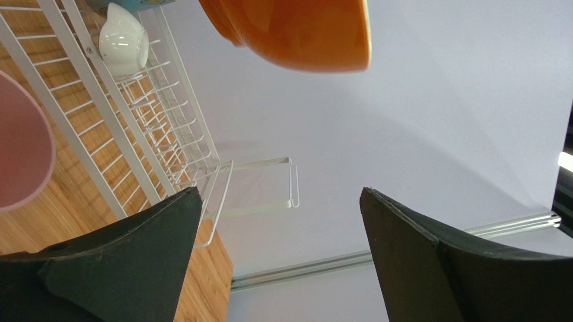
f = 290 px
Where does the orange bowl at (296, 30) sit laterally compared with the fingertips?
Right 0.6 cm.

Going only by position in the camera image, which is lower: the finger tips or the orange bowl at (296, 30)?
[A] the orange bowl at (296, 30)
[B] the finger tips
B

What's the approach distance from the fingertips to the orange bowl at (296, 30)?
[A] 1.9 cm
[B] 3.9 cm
B

